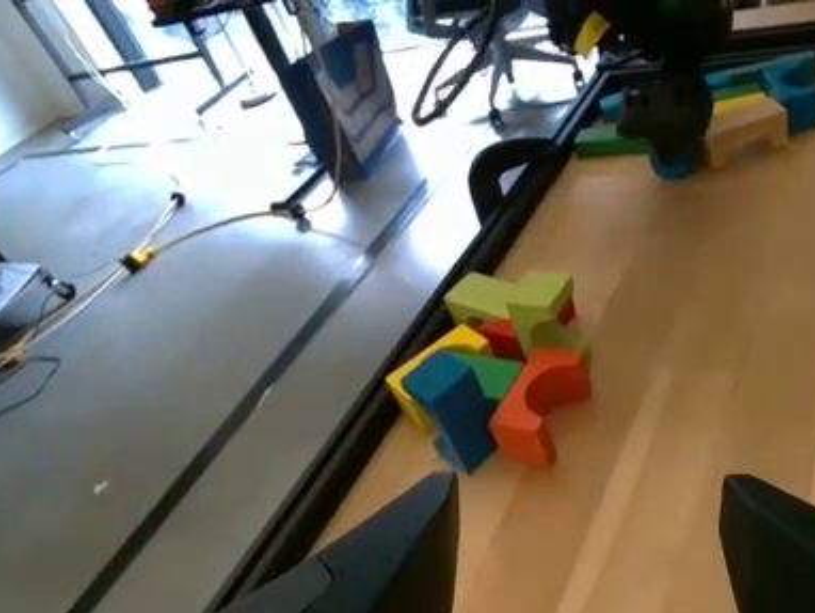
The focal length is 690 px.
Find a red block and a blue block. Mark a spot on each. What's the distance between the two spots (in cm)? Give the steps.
Red block: pixel (553, 383), depth ≈ 38.9 cm
Blue block: pixel (440, 383), depth ≈ 35.5 cm
Offset in the image plane ≈ 6.0 cm
Depth offset = 38.9 - 35.5 = 3.4 cm
Distance = √(offset in the image plane² + depth offset²) = √(6.0² + 3.4²) = 6.9 cm
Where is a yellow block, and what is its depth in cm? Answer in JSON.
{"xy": [747, 99], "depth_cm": 56.5}
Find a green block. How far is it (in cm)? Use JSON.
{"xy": [496, 370], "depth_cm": 39.6}
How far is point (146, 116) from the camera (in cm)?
409.5
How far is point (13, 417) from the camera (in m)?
2.31
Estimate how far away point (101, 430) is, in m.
2.11
